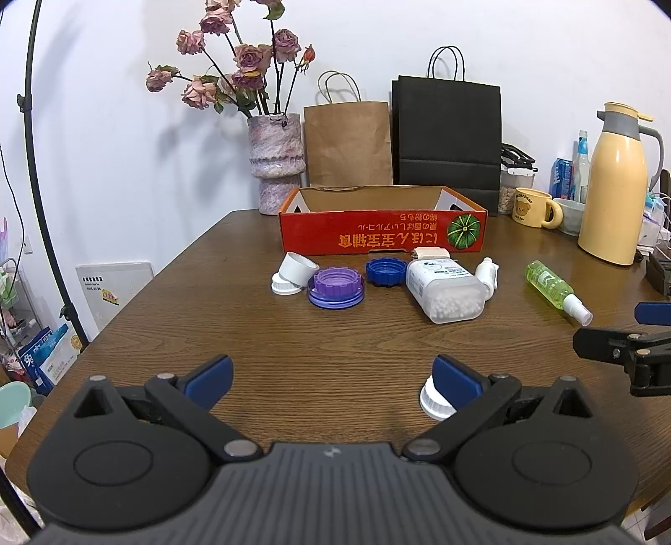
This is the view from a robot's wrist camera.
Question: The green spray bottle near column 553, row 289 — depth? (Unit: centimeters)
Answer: approx. 31.4 cm

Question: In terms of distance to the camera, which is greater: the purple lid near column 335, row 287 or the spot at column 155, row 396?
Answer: the purple lid near column 335, row 287

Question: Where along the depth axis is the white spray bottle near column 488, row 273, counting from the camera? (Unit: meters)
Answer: approx. 0.346 m

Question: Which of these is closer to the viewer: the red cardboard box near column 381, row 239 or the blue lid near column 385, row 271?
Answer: the blue lid

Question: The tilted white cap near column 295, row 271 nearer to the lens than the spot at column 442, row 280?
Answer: no

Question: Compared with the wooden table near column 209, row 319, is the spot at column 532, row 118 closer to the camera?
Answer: no

